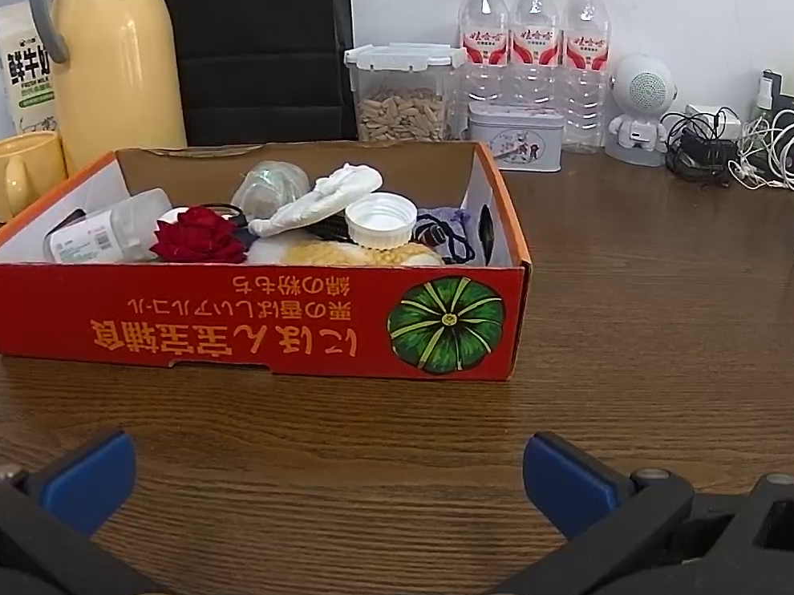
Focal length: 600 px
Estimate the white screw cap's real width, not how big it looks in the image. I need it in centimetres. Roughly is fine. Use a full sentence.
From the image, the width of the white screw cap is estimated at 4 centimetres.
Could you work out the distance between the white screw cap at pixel (380, 216) and the small white robot speaker at pixel (638, 109)? I need it in centimetres. Roughly is fine. Reply in plain English.
Straight-line distance, the white screw cap to the small white robot speaker: 49 centimetres.
Which is closer to where the photo was taken from, the white screw cap or the small white robot speaker? Use a full sentence.
Between the white screw cap and the small white robot speaker, the lens is nearest to the white screw cap.
